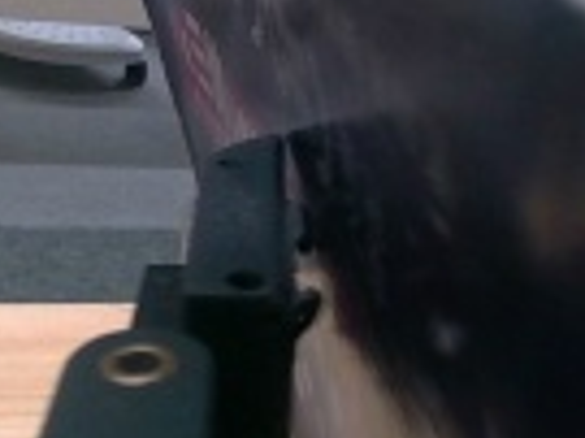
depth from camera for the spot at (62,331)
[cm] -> 39.8
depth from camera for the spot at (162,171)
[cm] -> 176.1
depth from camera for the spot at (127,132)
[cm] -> 186.9
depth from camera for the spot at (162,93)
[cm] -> 203.6
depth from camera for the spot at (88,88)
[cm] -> 200.0
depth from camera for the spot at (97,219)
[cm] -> 159.1
